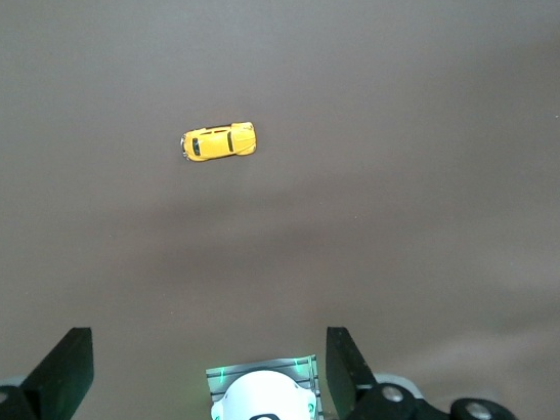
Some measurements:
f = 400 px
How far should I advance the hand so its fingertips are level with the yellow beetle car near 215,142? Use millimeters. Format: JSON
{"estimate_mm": 415}
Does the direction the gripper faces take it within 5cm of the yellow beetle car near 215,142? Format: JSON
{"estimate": false}
